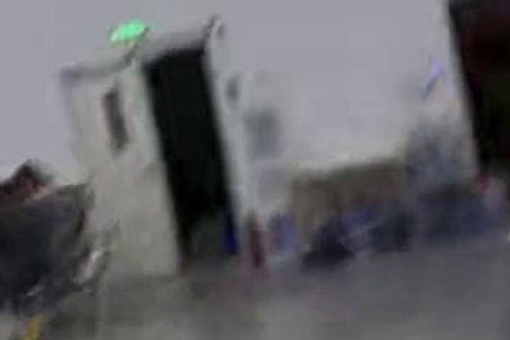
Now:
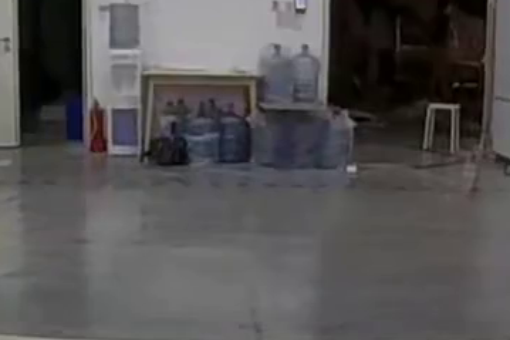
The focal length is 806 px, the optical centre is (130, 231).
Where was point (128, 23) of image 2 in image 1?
[265, 130]
